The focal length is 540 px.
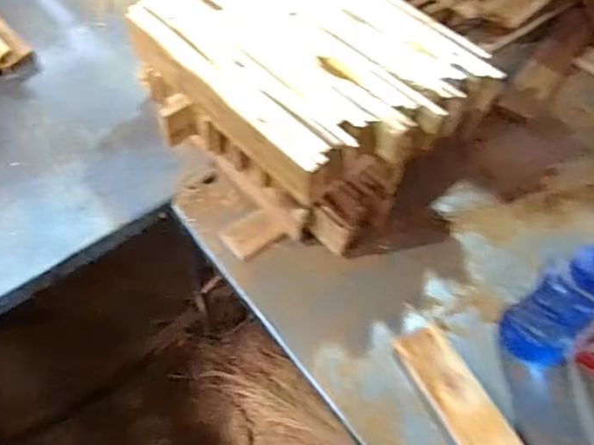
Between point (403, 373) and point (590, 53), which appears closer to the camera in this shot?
point (403, 373)

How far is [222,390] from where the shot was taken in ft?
4.74

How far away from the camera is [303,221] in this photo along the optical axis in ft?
3.04

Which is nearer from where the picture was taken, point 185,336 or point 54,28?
point 54,28

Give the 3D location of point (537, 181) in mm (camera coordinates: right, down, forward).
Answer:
(484, -84, 1117)

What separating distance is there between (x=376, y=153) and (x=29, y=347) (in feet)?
3.37

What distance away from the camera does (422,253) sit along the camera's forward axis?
98.3cm

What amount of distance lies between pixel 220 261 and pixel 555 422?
0.58 m

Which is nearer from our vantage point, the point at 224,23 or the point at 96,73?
the point at 224,23

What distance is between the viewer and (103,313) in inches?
55.87

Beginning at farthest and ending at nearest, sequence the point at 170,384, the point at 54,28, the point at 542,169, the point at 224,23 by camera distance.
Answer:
1. the point at 170,384
2. the point at 54,28
3. the point at 542,169
4. the point at 224,23

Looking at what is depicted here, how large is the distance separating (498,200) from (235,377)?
830 mm

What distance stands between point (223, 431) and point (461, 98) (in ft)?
3.35

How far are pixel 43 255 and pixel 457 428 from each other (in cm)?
72.0

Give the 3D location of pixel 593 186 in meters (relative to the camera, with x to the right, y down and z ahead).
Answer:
(0.569, -0.069, 1.068)

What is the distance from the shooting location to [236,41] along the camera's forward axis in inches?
35.79

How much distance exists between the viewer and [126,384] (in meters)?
1.41

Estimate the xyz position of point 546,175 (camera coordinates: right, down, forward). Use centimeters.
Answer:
(50.2, -9.6, 111.4)

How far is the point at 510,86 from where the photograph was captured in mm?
1202

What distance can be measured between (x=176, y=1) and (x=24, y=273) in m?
0.56

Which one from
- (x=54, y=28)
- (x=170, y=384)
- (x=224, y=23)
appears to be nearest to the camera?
(x=224, y=23)

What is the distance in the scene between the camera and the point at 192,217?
0.98m

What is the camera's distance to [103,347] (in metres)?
1.41
